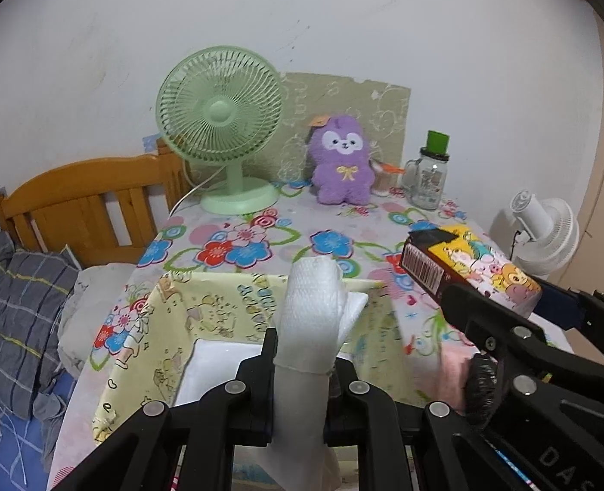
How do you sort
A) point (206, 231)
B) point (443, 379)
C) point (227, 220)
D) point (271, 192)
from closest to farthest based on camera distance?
point (443, 379)
point (206, 231)
point (227, 220)
point (271, 192)

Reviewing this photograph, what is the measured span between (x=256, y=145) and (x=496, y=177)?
770 mm

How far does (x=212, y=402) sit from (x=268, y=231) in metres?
0.408

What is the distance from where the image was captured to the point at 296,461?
65 millimetres

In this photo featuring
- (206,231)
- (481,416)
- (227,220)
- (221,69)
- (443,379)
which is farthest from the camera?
(227,220)

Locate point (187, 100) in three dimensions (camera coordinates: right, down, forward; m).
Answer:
(-0.178, -0.235, 0.348)

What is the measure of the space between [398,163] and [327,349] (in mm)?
697

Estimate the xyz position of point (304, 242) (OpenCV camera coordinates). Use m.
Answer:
(0.004, -0.005, 0.438)

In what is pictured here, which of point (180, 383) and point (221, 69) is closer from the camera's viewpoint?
point (180, 383)

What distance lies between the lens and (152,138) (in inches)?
22.18

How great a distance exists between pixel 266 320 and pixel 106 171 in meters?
0.660

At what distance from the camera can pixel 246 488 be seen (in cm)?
13.9

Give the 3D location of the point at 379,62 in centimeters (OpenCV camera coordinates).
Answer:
(19.2, -45.1, 51.6)

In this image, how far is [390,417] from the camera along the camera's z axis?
0.061m

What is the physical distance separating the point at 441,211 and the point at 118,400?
0.678m

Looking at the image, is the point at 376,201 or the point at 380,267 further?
the point at 376,201

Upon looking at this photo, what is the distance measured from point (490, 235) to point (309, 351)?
1035 mm

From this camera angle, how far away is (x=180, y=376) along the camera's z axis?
0.672ft

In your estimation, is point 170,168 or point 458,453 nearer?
point 458,453

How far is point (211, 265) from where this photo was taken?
0.380 meters

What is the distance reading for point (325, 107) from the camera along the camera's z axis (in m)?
0.581

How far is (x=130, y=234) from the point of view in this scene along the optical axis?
0.684m

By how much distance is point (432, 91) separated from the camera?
0.552m
